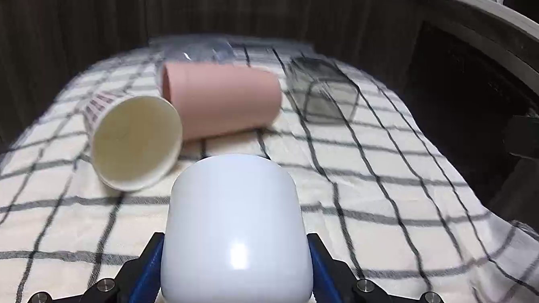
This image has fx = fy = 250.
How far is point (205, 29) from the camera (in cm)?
72.2
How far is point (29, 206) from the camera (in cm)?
15.6
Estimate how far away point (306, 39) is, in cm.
73.7
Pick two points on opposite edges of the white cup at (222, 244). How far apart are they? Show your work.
Actual span ~ 5.8 cm
Endpoints: (163, 244), (308, 244)
Span in the image = 308 - 163 = 145 px
